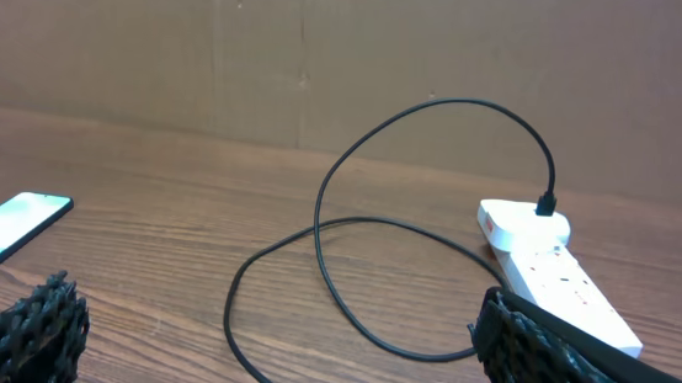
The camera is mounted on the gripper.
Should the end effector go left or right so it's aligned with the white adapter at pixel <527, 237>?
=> Right.
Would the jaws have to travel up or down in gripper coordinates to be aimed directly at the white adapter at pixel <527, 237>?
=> Down.
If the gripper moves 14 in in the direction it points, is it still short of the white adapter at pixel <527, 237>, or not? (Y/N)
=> N.
